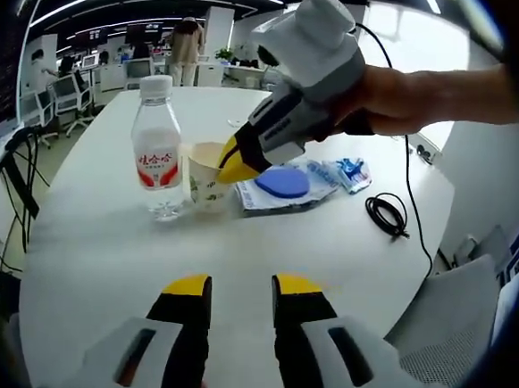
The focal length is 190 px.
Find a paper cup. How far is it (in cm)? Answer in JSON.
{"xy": [210, 194], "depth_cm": 22.3}
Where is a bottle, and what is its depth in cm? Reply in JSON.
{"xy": [156, 133], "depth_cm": 15.4}
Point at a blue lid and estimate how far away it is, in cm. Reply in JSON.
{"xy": [283, 182], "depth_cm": 32.0}
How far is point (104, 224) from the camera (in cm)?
20.3
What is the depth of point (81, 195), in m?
0.227
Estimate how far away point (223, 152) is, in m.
0.203
